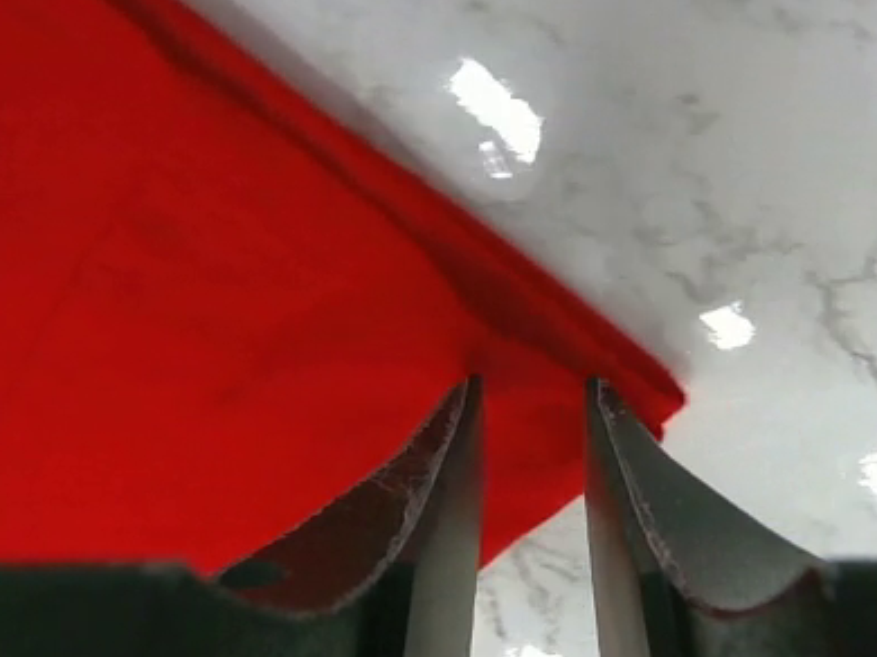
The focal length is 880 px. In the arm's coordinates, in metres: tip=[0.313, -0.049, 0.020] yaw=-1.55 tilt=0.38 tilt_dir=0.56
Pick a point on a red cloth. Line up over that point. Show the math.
Red cloth: at (145, 311)
Going straight down, the gripper lands at: (541, 371)
Gap right in the image ≈ -0.076 m
Gap up in the image ≈ 0.005 m
Image right, in the arm's axes = (cos(yaw), sin(yaw)) = (cos(-1.55), sin(-1.55)) = (0.021, -1.000)
Image up, in the arm's axes = (-sin(yaw), cos(yaw)) = (1.000, 0.021)
Move = gap right * image right + gap up * image up = -0.076 * (0.021, -1.000) + 0.005 * (1.000, 0.021) = (0.003, 0.076) m
New position = tip + move = (0.313, -0.049) + (0.003, 0.076) = (0.316, 0.027) m
Length of the move = sqrt(0.003^2 + 0.076^2) = 0.076 m
Lined up before moving (within 0.02 m)? 0.076 >= 0.02, so no
